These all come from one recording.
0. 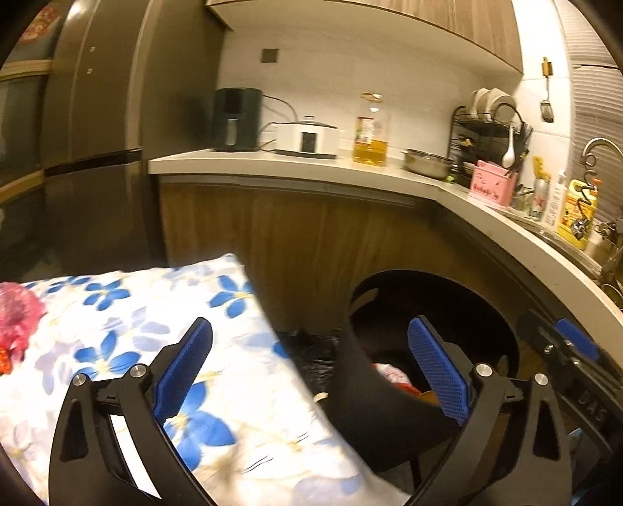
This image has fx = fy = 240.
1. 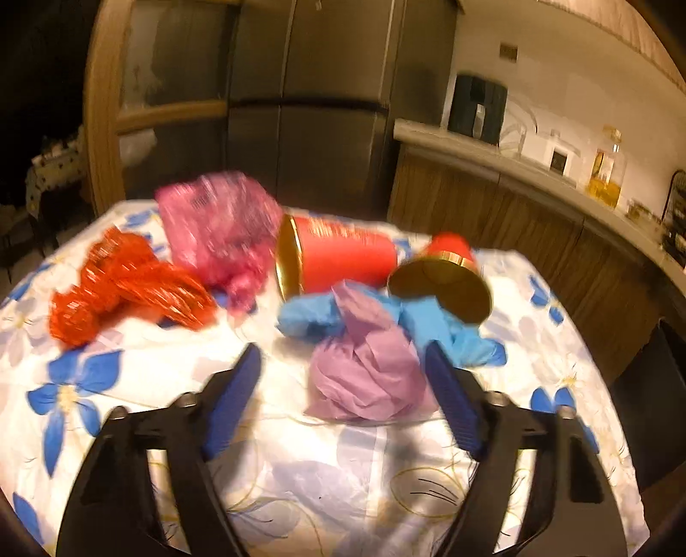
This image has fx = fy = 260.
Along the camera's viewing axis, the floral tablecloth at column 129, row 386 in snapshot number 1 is 12 cm out.
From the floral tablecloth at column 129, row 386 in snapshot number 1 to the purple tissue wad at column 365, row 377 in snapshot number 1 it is 15 cm.
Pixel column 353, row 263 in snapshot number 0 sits 83 cm from the camera.
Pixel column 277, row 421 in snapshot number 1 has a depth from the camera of 13 cm.
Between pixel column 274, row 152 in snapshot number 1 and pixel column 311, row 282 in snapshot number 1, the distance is 84 cm.
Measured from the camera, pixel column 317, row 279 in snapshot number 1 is 17 cm away.
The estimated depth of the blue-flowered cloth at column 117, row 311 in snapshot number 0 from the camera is 26 cm.
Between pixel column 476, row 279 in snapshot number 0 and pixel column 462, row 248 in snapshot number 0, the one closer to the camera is pixel column 476, row 279 in snapshot number 0.
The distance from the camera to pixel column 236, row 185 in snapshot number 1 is 20 cm.
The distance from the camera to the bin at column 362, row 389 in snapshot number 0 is 19 cm.
